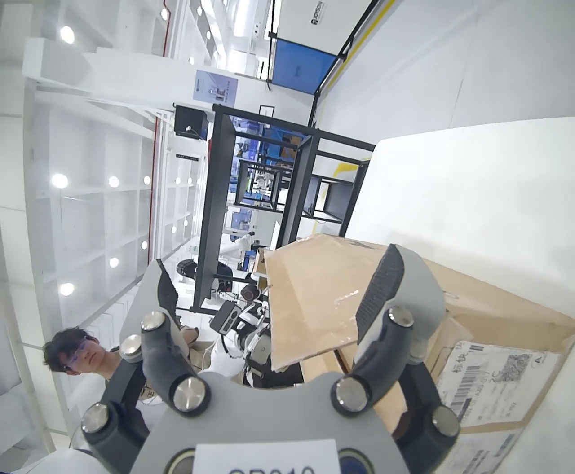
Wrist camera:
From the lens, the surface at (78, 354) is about 914 mm away.
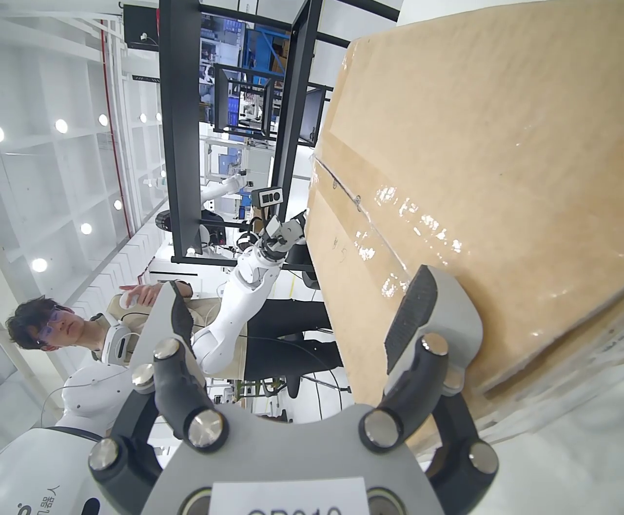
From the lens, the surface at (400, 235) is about 129 mm away.
